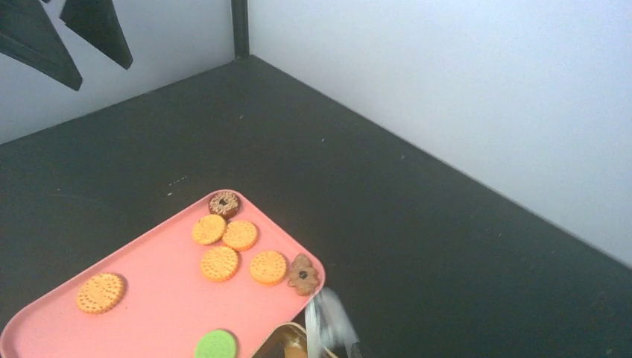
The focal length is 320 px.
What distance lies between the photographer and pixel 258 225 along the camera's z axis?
0.467 meters

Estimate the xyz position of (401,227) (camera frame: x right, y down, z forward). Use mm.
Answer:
(137, 74, 495)

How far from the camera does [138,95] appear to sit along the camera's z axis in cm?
73.6

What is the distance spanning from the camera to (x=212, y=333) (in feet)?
1.156

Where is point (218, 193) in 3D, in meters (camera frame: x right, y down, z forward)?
(-0.139, 0.020, 0.481)

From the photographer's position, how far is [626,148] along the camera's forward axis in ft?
1.417

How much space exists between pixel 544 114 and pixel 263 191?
17.42 inches

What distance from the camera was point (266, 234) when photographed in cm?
45.7

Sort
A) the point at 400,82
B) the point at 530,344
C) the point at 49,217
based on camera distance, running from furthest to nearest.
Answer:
the point at 400,82, the point at 49,217, the point at 530,344

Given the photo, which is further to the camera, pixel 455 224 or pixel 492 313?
pixel 455 224

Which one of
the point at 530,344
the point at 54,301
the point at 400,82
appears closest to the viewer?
the point at 54,301

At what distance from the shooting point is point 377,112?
0.687m

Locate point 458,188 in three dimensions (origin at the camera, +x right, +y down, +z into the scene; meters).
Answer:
(0.260, 0.015, 0.572)

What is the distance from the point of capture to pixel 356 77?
0.681 meters

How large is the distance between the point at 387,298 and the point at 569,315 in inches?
9.67

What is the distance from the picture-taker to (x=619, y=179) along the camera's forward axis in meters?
0.453

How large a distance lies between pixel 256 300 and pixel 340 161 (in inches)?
11.47

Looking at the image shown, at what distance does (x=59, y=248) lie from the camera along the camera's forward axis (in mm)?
411

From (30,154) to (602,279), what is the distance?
90.7cm

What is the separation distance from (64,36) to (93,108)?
147mm

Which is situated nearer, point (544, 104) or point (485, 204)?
point (544, 104)

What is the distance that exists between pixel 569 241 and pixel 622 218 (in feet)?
0.243

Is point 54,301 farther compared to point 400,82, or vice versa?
point 400,82
